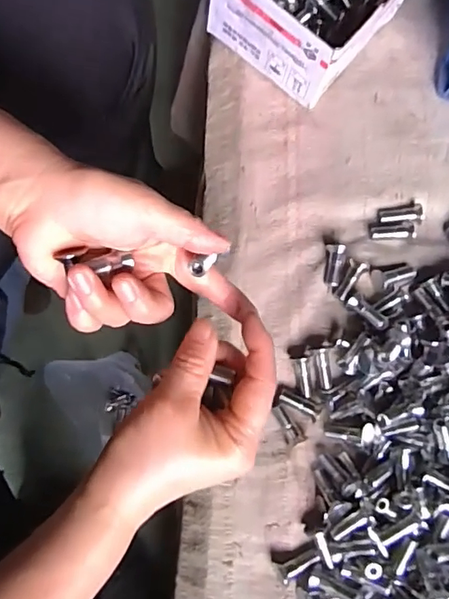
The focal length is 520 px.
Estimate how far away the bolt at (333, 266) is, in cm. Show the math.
Endpoints: (335, 242), (332, 289)
Physical size ≈ 4.0 cm
Apparent size = √((335 - 332)² + (289 - 242)²) = 47 px
Depth = focal length × physical size / apparent size = 520 × 4.0 / 47 = 44.3 cm
